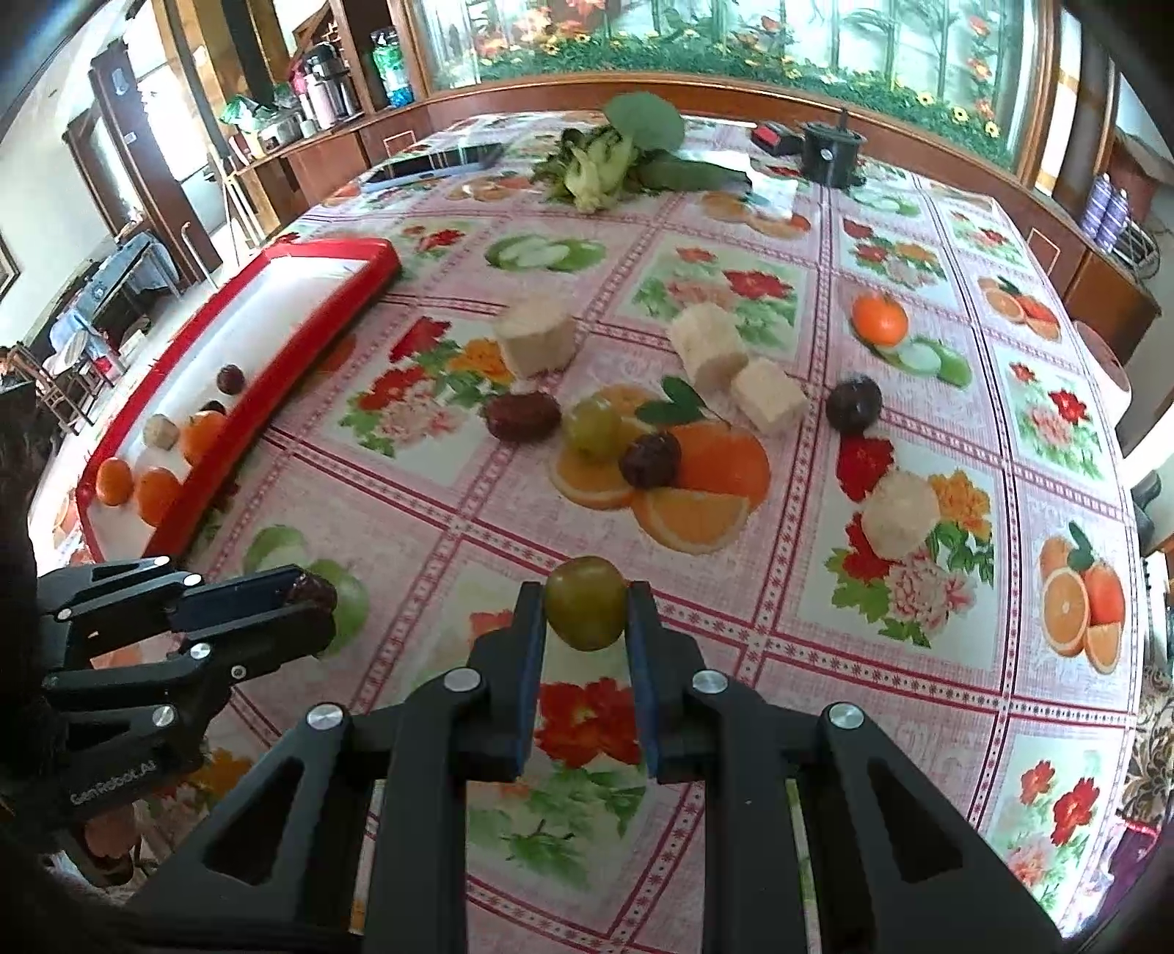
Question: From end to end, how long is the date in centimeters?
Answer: 3.2 cm

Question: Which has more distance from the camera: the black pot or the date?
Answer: The black pot

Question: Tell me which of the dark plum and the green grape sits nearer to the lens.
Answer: The green grape

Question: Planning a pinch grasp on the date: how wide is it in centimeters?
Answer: 2.2 cm

